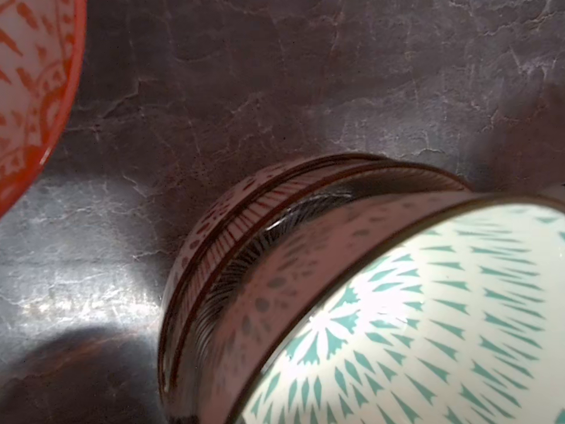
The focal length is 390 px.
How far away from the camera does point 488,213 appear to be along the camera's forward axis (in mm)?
98

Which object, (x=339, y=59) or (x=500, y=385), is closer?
(x=500, y=385)

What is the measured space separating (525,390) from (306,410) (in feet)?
0.22

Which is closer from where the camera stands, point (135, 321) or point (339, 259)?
point (339, 259)

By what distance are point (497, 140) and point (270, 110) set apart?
13.9 cm

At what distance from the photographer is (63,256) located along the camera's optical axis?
0.463 feet

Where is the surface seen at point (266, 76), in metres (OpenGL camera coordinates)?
(-0.008, 0.052, -0.163)

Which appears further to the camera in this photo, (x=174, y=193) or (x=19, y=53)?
(x=174, y=193)

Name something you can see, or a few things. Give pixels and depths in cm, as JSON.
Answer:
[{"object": "pinkish striped bowl", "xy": [197, 252], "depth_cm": 10.5}]

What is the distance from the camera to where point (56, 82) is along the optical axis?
8.0cm

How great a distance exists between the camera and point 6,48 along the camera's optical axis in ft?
0.33

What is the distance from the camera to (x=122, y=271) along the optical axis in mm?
154

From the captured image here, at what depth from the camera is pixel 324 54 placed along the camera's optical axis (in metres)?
0.17

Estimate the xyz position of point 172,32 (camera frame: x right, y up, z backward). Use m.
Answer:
(-0.041, 0.062, -0.140)

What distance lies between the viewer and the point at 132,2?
5.15 inches

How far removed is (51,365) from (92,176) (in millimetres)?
78

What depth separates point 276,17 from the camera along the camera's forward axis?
15.9cm

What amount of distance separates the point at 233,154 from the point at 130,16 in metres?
0.06
